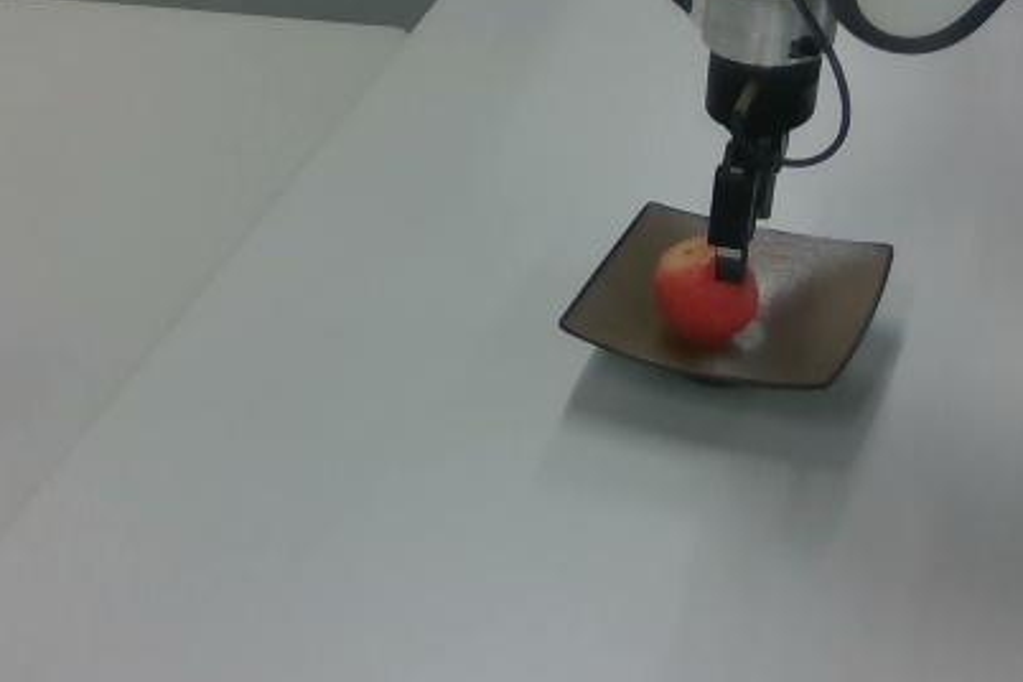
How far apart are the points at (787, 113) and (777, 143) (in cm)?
5.9
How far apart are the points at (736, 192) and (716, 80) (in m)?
0.078
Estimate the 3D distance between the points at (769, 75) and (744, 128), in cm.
4.2
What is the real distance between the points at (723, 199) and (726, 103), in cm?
6.5
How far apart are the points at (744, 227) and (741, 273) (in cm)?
6.0
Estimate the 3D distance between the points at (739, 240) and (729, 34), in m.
0.142
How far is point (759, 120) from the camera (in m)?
1.050
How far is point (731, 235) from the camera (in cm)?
107.5
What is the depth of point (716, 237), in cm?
107.7
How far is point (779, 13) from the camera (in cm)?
99.2
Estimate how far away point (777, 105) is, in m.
1.042
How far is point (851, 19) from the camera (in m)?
0.902
